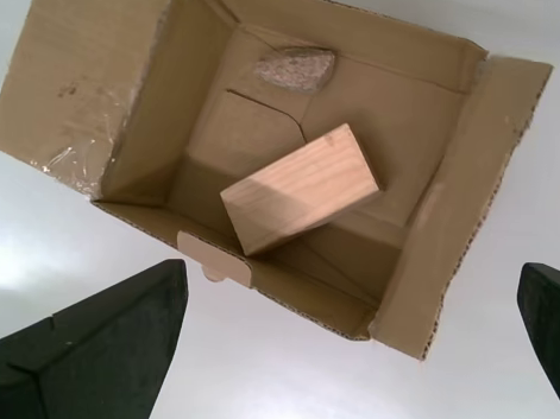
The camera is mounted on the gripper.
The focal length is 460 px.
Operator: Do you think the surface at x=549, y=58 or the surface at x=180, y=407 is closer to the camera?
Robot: surface at x=549, y=58
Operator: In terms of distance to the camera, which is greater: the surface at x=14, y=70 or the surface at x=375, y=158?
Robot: surface at x=375, y=158
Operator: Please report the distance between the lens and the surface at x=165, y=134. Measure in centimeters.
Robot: 41.6
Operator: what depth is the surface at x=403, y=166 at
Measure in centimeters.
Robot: 39.4
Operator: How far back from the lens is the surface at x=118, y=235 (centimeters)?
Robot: 48.6
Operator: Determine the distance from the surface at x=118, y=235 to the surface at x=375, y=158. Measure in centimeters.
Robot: 27.1
